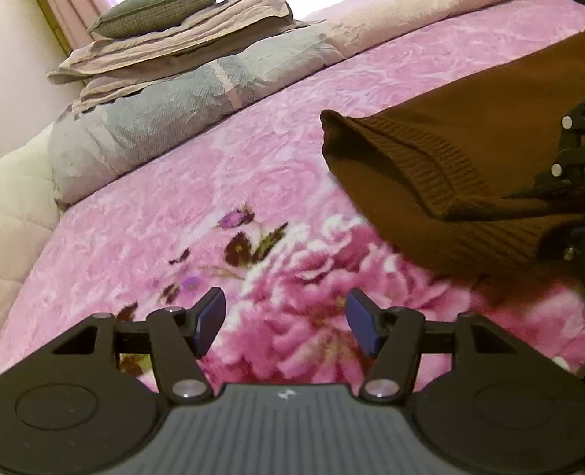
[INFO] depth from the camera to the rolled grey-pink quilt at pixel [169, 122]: 70.5 centimetres
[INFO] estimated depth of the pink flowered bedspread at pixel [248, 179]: 42.4 centimetres
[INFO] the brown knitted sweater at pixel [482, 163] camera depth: 22.2 centimetres
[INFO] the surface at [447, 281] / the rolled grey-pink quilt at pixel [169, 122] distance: 71.5 centimetres
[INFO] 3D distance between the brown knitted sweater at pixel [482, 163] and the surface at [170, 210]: 41.1 centimetres
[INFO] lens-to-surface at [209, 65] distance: 73.3 centimetres
